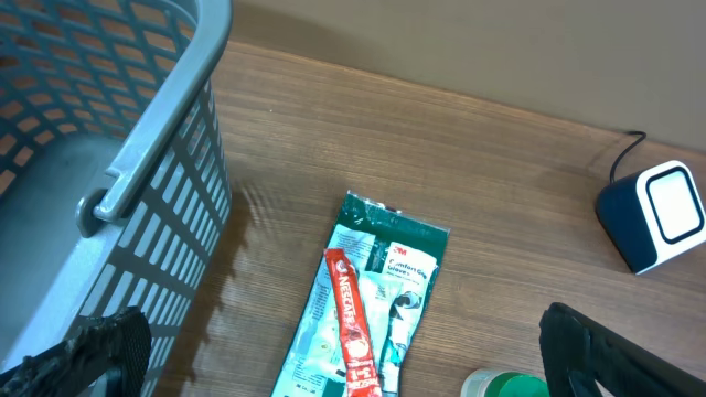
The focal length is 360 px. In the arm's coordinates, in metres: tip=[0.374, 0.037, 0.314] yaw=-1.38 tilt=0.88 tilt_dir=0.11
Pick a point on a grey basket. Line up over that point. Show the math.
Grey basket: at (116, 186)
Going straight down, the gripper lands at: (323, 349)
Offset right in the picture ≈ -0.100 m
Offset up in the picture ≈ 0.060 m
Picture right, in the arm's axes = (cos(yaw), sin(yaw)) = (cos(-1.38), sin(-1.38)) = (0.190, -0.982)
Picture up, in the arm's axes = (-sin(yaw), cos(yaw)) = (0.982, 0.190)
Move = offset right * picture right + offset up * picture up = -0.100 * (0.190, -0.982) + 0.060 * (0.982, 0.190) = (0.040, 0.110) m
New position = tip + move = (0.374, 0.037) + (0.040, 0.110) = (0.414, 0.147) m
Length of the move = sqrt(0.040^2 + 0.110^2) = 0.117 m
Lined up before moving (within 0.02 m)? 0.117 >= 0.02, so no
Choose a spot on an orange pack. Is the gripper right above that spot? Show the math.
Orange pack: at (361, 373)
Going straight down, the gripper lands at: (323, 349)
Offset right in the picture ≈ 0.037 m
Offset up in the picture ≈ -0.021 m
Picture right, in the arm's axes = (cos(yaw), sin(yaw)) = (cos(-1.38), sin(-1.38)) = (0.190, -0.982)
Picture up, in the arm's axes = (-sin(yaw), cos(yaw)) = (0.982, 0.190)
Move = offset right * picture right + offset up * picture up = 0.037 * (0.190, -0.982) + (-0.021) * (0.982, 0.190) = (-0.014, -0.040) m
New position = tip + move = (0.374, 0.037) + (-0.014, -0.040) = (0.360, -0.003) m
Length of the move = sqrt((-0.014)^2 + (-0.040)^2) = 0.042 m
Lined up (within 0.02 m)? 0.042 >= 0.02, so no
